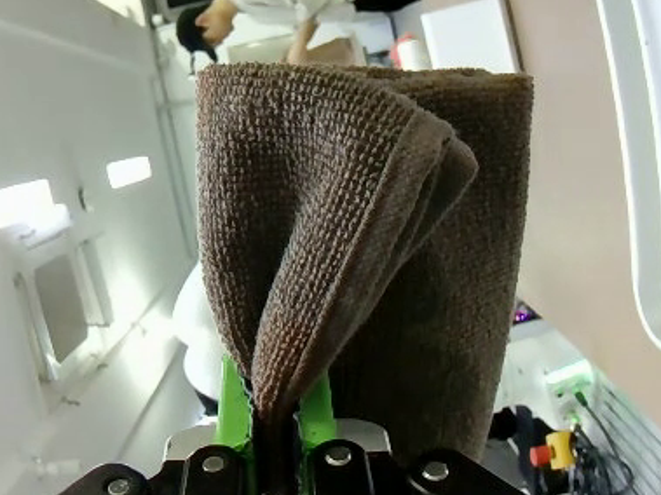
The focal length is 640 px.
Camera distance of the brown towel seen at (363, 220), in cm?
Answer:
11.8 cm.
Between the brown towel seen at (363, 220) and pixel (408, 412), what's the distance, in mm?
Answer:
54 mm.
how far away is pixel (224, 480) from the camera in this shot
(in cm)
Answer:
9.8 cm.
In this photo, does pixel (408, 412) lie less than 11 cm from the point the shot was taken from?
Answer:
No.
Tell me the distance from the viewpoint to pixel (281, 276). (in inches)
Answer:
4.9 in.
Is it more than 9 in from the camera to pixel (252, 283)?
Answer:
No.
